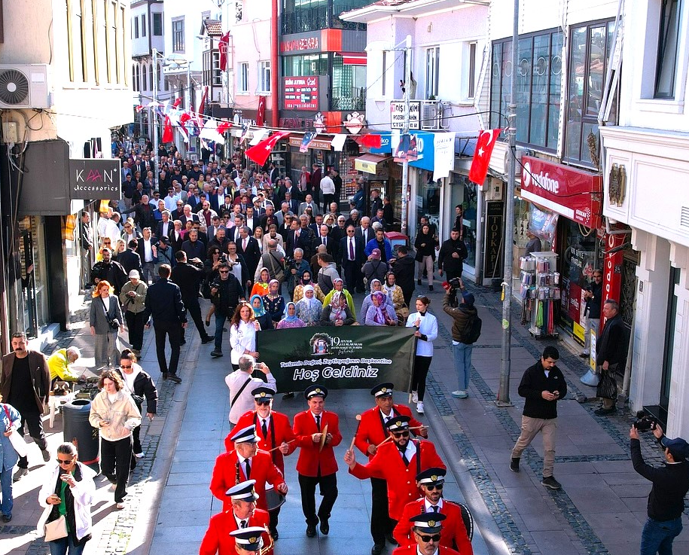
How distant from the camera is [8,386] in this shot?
11508 millimetres

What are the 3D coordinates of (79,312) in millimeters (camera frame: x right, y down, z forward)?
(-5568, 744, 20070)

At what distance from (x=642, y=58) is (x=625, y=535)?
6340mm

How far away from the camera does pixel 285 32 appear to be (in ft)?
136

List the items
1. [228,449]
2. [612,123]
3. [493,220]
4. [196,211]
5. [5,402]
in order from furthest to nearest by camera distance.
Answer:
[196,211] → [493,220] → [612,123] → [5,402] → [228,449]

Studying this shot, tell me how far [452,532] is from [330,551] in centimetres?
263

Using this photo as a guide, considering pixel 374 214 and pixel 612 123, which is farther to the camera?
pixel 374 214

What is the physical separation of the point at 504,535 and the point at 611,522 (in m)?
1.25

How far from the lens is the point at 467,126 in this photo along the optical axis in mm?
23809

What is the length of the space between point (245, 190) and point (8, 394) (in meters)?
22.9

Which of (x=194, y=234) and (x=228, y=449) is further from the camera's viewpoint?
(x=194, y=234)

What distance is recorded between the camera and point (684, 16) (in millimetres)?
11736

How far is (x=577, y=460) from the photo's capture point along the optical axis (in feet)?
40.2

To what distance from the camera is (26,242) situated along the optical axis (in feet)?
55.0

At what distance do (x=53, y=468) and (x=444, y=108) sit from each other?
18715 mm

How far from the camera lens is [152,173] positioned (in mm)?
38664

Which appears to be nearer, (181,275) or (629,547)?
(629,547)

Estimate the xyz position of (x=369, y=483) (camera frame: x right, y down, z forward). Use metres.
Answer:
(0.30, 2.50, 11.57)

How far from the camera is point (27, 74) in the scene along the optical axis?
14.8 m

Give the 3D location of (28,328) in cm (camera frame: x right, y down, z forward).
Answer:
(-558, 91, 1686)

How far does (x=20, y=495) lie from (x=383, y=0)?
23850 mm

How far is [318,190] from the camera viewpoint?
32400mm

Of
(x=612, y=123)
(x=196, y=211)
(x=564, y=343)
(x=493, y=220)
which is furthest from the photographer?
(x=196, y=211)
